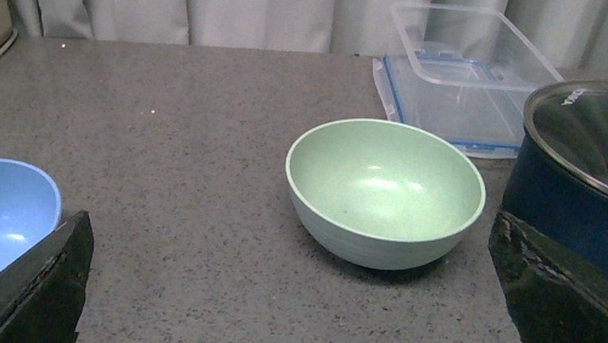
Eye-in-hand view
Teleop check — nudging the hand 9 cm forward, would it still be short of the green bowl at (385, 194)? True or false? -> True
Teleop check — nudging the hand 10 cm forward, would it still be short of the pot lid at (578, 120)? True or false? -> True
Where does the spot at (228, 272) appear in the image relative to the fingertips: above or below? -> The spot at (228, 272) appears below the fingertips in the image.
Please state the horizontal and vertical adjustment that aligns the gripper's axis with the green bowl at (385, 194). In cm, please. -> Go 10.8 cm right and 18.4 cm down.
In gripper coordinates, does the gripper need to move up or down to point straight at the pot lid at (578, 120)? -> It's down.
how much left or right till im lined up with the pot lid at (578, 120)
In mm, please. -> For the pot lid at (578, 120): 243 mm right.
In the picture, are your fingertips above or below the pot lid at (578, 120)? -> In the picture, the fingertips are below the pot lid at (578, 120).
